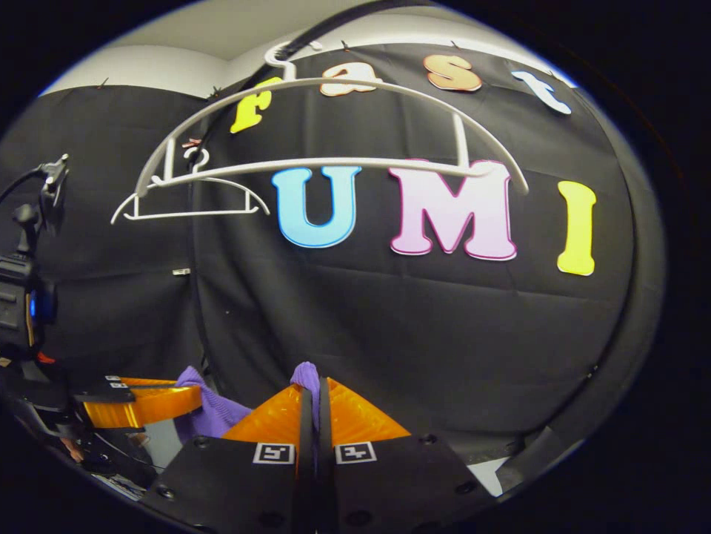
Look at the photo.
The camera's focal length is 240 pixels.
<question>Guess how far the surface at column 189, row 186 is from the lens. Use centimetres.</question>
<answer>71.7 cm from the camera.</answer>
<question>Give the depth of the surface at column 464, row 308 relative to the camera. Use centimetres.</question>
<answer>About 61.7 cm from the camera.</answer>
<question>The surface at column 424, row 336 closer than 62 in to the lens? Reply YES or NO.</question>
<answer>YES.</answer>
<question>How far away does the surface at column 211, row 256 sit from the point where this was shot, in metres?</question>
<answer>I'd say 0.825 m.</answer>
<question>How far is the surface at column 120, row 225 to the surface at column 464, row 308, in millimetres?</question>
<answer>About 1266 mm.</answer>
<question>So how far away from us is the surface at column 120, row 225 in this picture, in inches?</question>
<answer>I'd say 22.3 in.</answer>
